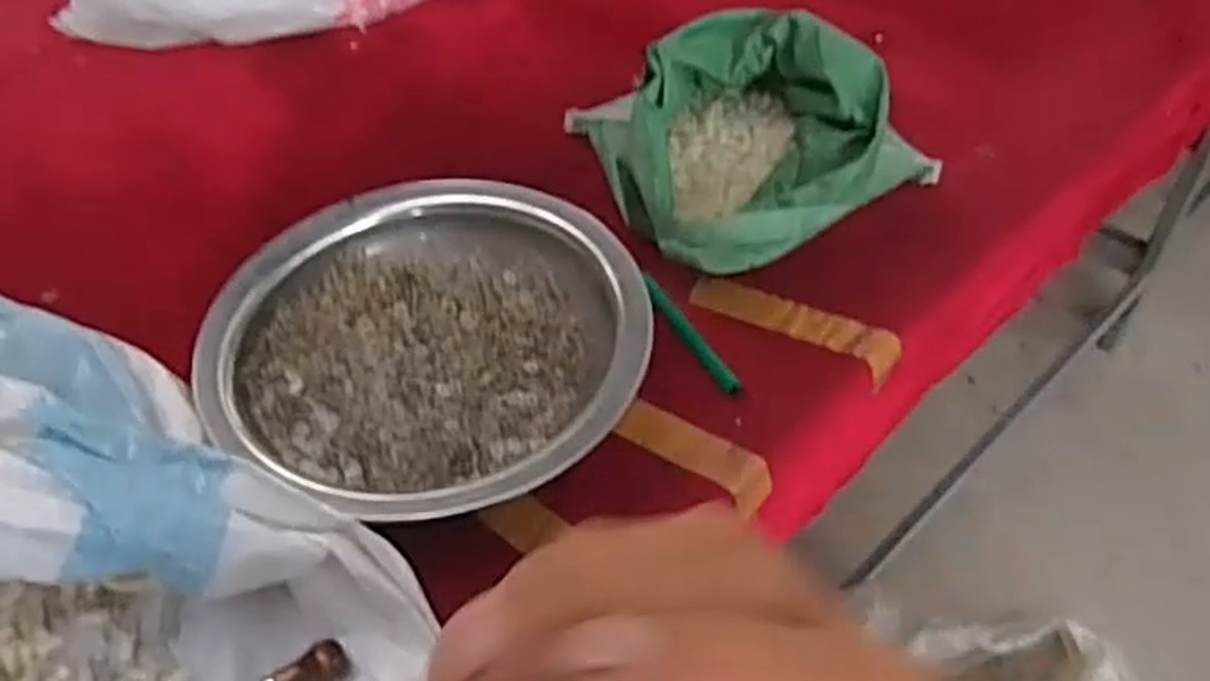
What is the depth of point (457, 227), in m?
0.64
